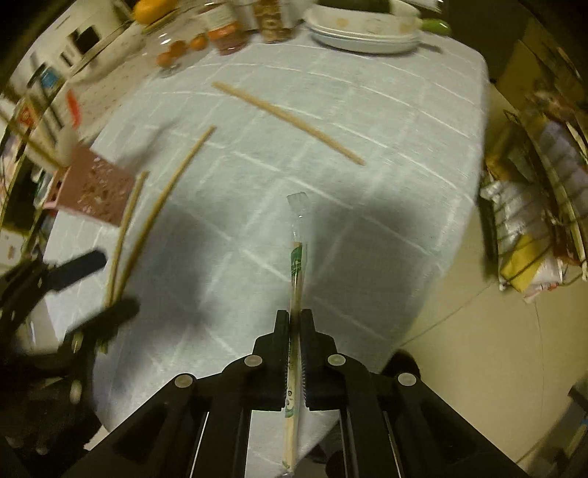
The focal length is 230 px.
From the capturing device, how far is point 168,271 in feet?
0.622

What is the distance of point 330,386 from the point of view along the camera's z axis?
0.069 m

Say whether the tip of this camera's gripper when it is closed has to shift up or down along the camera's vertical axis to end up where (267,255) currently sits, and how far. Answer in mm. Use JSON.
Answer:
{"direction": "up", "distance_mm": 39}

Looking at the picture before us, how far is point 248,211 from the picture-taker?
18.5 cm

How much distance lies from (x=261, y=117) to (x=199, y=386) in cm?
23.7

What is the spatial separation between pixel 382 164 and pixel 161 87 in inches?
15.81

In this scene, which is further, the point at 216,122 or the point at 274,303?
the point at 216,122

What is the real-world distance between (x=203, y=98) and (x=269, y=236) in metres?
0.228

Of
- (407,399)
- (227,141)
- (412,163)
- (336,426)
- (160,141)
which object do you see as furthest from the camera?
(160,141)

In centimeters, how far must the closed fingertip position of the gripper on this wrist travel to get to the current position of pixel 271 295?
4.5

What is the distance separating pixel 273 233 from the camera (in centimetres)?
17.8

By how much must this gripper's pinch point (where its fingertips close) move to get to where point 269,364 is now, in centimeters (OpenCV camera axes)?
(-1.1, 0.4, -4.9)

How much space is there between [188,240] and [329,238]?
125mm

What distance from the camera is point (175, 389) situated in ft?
0.198

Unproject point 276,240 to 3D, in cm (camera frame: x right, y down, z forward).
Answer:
(-1.4, -1.4, 17.6)

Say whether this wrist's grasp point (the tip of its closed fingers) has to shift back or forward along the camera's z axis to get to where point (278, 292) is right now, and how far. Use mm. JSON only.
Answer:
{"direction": "forward", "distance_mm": 40}

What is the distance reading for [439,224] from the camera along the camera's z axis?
155 millimetres

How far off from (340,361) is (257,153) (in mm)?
188

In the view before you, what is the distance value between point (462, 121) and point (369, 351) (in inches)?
9.97

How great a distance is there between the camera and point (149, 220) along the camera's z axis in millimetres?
205

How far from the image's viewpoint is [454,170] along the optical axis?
0.520 feet

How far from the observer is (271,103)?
20.4 centimetres

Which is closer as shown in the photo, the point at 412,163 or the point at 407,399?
the point at 407,399

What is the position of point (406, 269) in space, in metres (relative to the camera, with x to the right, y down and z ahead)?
(0.083, 0.008, 0.155)

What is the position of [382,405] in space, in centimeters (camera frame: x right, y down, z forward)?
(3.1, 5.2, 6.4)

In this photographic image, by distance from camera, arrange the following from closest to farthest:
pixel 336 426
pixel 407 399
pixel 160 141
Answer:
1. pixel 407 399
2. pixel 336 426
3. pixel 160 141

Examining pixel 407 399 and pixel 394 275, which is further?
pixel 394 275
